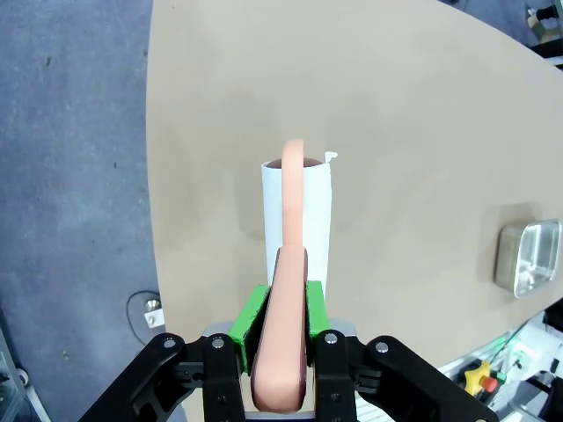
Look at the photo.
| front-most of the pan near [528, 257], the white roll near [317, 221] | The white roll |
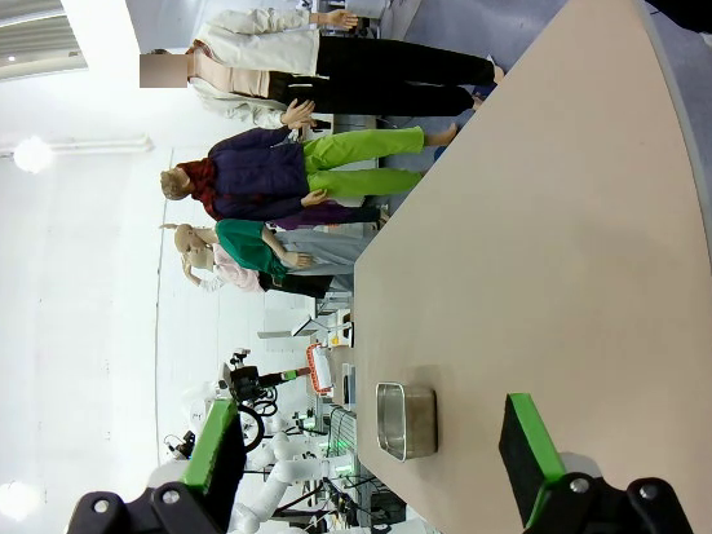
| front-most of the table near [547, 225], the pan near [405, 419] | The table |
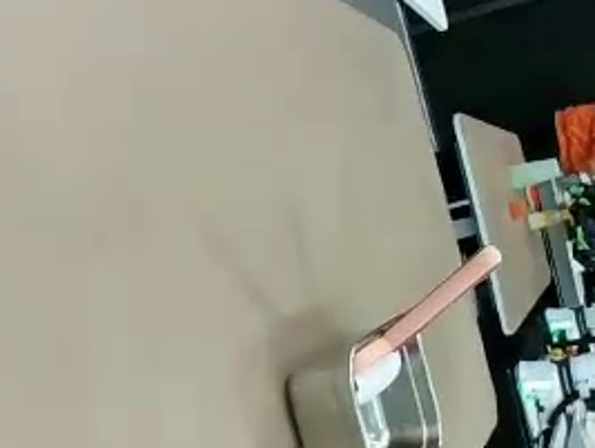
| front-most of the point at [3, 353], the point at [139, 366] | The point at [3, 353] |
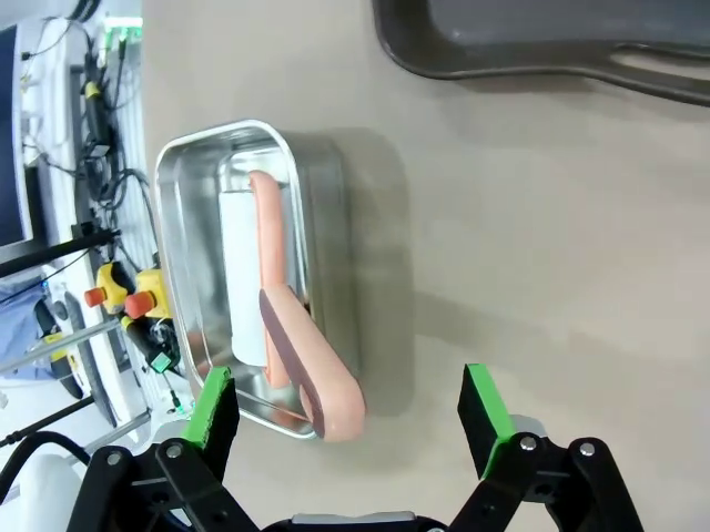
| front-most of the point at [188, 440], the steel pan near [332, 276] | The point at [188, 440] |
